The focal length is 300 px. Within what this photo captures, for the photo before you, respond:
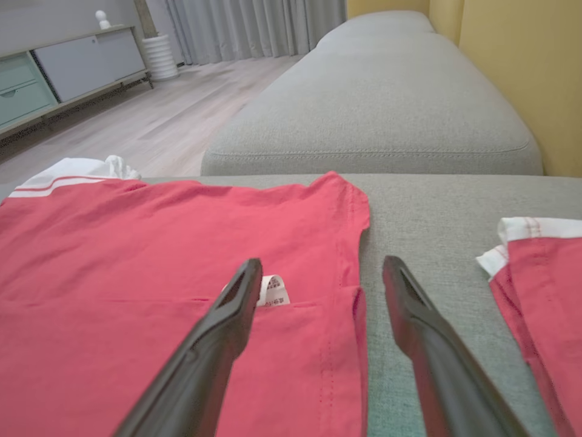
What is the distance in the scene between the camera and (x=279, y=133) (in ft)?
1.635

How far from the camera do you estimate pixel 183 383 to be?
0.062 m

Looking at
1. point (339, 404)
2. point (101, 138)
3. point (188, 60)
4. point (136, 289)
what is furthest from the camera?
point (188, 60)

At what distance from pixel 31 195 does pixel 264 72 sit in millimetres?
2747

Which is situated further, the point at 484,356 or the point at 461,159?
the point at 461,159

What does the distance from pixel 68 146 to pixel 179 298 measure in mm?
2120

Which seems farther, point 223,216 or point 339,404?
point 223,216

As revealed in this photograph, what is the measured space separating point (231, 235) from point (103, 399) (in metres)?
0.122

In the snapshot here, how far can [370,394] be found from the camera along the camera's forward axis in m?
0.124

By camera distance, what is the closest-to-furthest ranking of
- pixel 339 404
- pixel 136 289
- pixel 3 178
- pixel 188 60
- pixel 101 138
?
1. pixel 339 404
2. pixel 136 289
3. pixel 3 178
4. pixel 101 138
5. pixel 188 60

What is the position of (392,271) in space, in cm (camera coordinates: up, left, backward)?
(-1.7, -3.3, -9.4)

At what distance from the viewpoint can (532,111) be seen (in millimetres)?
471

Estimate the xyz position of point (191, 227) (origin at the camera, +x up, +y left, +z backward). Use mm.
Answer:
(-7, 77, -240)

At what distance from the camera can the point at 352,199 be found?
23.5cm

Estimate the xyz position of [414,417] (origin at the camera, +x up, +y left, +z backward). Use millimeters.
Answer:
(-83, -52, -114)

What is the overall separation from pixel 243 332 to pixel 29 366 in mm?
154

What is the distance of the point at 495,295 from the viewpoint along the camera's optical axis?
0.501 ft

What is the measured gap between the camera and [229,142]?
520 mm

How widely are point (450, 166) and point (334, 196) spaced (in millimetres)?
252

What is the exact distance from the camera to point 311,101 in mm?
565

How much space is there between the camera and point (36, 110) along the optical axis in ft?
6.371

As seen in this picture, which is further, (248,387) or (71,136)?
(71,136)

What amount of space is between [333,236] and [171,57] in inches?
136.79
